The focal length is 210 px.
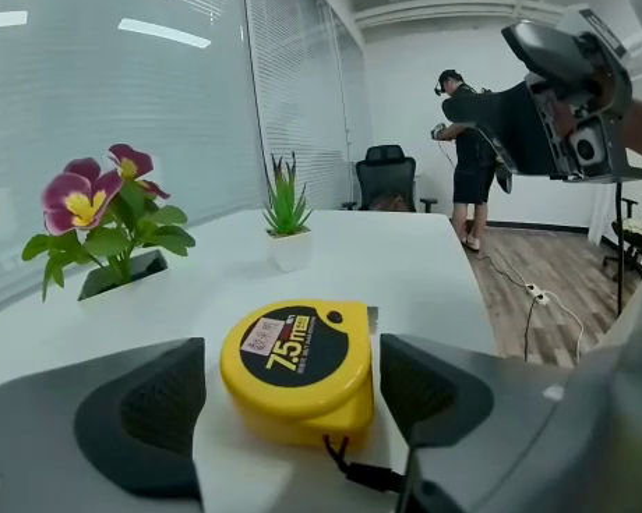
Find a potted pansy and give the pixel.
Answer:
[103,212]

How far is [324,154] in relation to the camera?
47.45 inches

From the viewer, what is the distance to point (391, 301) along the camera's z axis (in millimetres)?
183

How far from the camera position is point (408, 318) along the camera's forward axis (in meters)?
0.160

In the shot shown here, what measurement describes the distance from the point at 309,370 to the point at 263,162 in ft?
2.636

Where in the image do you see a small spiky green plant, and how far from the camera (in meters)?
[286, 215], 0.238 meters

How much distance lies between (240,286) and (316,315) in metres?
0.137

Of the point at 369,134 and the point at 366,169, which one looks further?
the point at 369,134

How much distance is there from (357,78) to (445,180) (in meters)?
1.591

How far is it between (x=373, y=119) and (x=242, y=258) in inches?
109.16

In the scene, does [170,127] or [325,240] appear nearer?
[325,240]

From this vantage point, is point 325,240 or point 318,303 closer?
point 318,303

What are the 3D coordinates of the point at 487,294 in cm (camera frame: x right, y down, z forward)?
(113.5, 27.8, 125.9)

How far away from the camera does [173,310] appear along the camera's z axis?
7.18 inches

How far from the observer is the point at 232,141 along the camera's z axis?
596 millimetres

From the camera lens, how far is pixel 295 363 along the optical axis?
3.47 inches

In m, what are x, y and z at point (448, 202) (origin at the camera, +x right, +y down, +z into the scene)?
(1.638, -0.653, 2.451)

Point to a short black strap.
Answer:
(363, 474)

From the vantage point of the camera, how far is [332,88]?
124.0cm

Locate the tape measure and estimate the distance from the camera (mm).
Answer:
[299,368], 86 mm

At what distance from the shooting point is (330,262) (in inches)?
10.56
